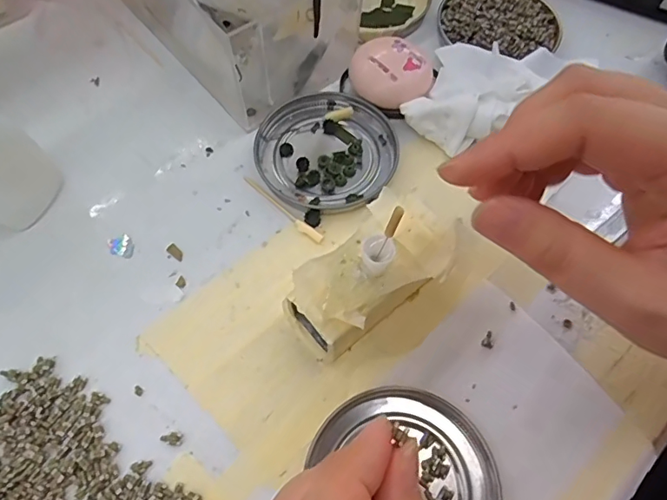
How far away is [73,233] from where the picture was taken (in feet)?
0.878

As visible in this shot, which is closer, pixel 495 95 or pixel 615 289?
pixel 615 289

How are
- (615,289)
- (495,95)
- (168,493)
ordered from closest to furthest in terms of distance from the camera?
(615,289) < (168,493) < (495,95)

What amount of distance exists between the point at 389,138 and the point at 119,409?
20.0cm

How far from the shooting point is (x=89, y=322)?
0.807ft

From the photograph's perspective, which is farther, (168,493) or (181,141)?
(181,141)

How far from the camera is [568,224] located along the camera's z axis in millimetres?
158

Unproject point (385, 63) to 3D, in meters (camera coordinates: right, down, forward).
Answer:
(0.030, -0.108, 0.291)

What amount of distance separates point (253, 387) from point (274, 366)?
13mm

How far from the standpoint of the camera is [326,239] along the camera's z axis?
266 millimetres

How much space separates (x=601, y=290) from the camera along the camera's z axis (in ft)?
0.505

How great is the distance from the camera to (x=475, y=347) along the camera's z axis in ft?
0.788

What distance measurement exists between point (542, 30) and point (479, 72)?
0.063 meters

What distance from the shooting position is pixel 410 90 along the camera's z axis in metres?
0.290

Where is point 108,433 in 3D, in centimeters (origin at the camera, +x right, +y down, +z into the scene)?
(-9.9, 8.1, 22.1)

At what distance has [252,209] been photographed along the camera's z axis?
10.81 inches

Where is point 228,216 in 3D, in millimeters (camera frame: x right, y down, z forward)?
(-57, -18, 272)

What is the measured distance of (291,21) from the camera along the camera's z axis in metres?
0.253

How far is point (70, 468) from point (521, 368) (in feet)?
0.670

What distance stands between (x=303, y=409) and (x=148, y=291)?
9.8 centimetres

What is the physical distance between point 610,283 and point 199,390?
6.86 inches

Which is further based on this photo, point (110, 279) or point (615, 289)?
point (110, 279)

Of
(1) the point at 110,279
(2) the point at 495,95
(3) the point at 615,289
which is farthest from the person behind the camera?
(2) the point at 495,95
